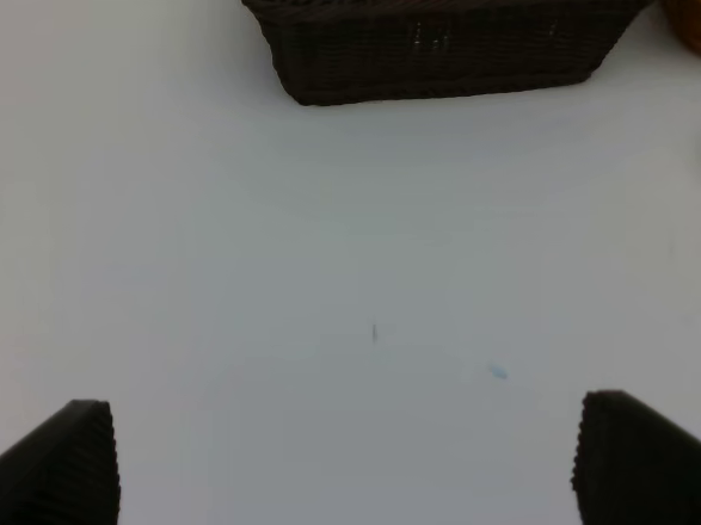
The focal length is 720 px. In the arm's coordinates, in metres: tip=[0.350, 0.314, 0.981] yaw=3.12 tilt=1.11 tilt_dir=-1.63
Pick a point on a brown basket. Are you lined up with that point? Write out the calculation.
Brown basket: pixel (440, 42)
Spot straight below the gripper: below the picture
Error right in the picture ≈ 0.059 m
Error up in the picture ≈ 0.241 m
Picture right, in the arm's axes = (cos(yaw), sin(yaw)) = (cos(3.12), sin(3.12)) = (-1.000, 0.022)
Picture up, in the arm's axes = (-sin(yaw), cos(yaw)) = (-0.022, -1.000)
Move = error right * picture right + error up * picture up = 0.059 * (-1.000, 0.022) + 0.241 * (-0.022, -1.000) = (-0.064, -0.240) m
New position = tip + move = (0.350, 0.314) + (-0.064, -0.240) = (0.286, 0.074) m
Length of the move = sqrt((-0.064)^2 + (-0.240)^2) = 0.248 m
Lined up (within 0.02 m)? 0.248 >= 0.02, so no
